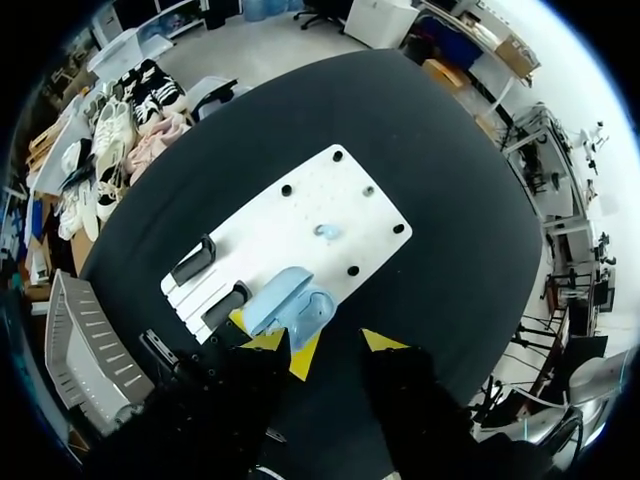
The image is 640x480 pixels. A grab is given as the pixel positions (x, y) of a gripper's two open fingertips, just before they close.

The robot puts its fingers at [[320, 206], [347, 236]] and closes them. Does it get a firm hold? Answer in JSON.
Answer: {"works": false, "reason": "misses"}

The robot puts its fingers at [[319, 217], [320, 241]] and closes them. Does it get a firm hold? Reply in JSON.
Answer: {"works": true}

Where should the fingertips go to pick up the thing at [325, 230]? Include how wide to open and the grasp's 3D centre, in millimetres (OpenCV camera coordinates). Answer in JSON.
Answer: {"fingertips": [[314, 212], [330, 248]], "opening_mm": 45, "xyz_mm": [-2, -24, 239]}

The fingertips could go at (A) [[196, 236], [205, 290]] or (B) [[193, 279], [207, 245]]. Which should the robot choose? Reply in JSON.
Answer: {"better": "A", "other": "too_narrow"}

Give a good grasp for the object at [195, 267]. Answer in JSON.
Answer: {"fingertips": [[190, 248], [210, 277]]}

